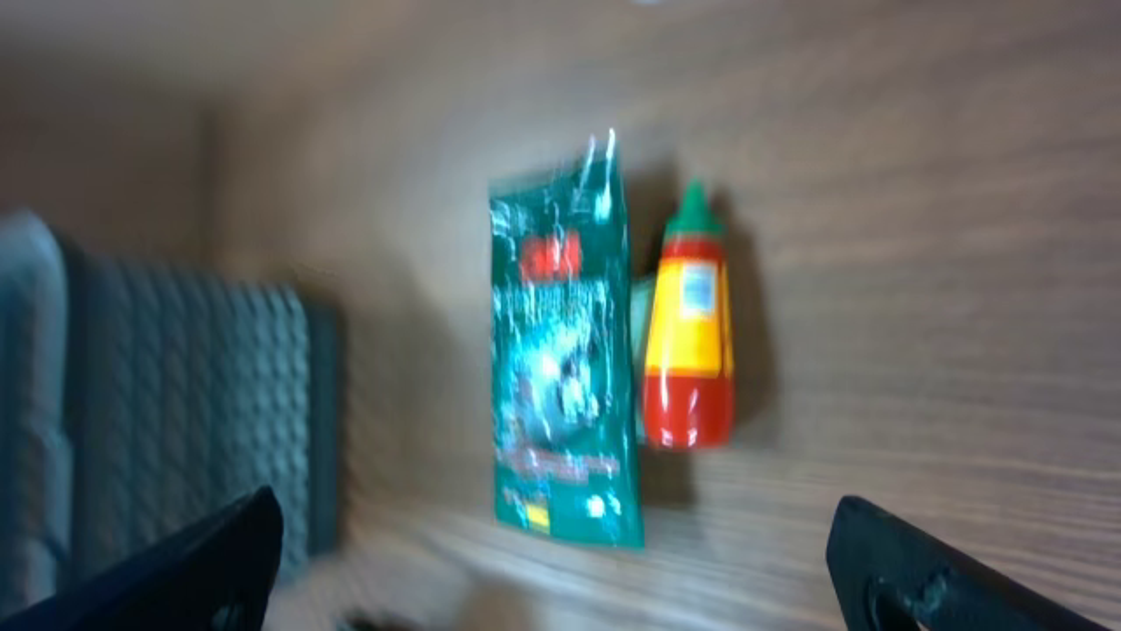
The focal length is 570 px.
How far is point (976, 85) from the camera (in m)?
0.328
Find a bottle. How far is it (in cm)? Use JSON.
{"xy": [687, 374], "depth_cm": 36.4}
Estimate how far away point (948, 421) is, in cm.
33.0
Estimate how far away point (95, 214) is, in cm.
81.6
